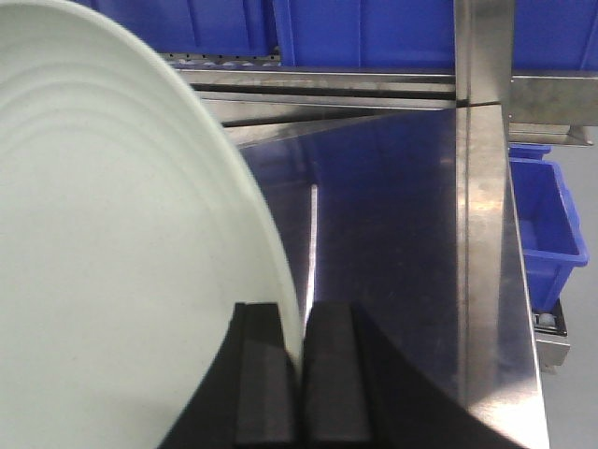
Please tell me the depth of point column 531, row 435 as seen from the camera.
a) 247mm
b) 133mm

a

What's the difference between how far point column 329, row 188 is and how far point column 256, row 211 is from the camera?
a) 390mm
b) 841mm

a

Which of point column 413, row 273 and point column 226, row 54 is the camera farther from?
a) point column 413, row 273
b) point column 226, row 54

b

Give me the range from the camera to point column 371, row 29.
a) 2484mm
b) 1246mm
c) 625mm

c

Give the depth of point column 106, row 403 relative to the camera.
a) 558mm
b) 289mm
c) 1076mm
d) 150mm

d

